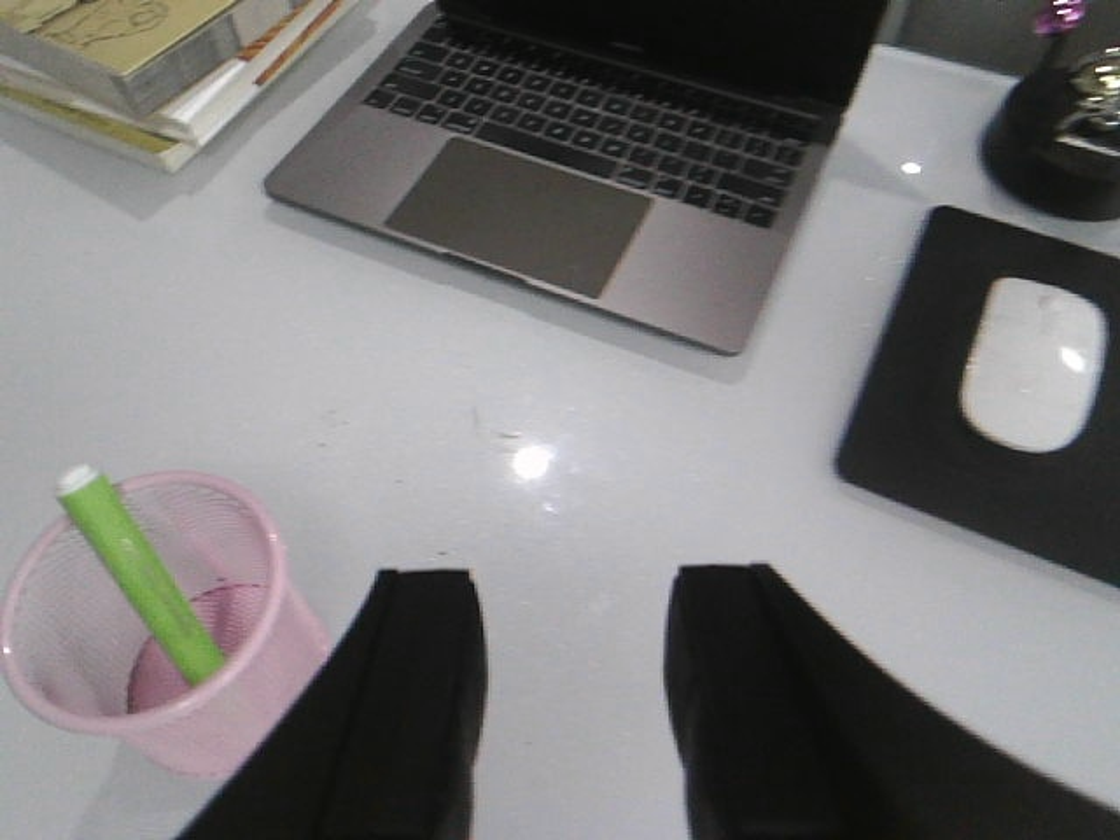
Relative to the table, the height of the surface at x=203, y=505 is 8 centimeters.
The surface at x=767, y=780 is 29 centimeters above the table.
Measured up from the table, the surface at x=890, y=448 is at 0 centimeters.
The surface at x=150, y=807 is 0 centimeters above the table.
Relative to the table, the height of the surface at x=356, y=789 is 29 centimeters.
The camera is 37 centimeters above the table.
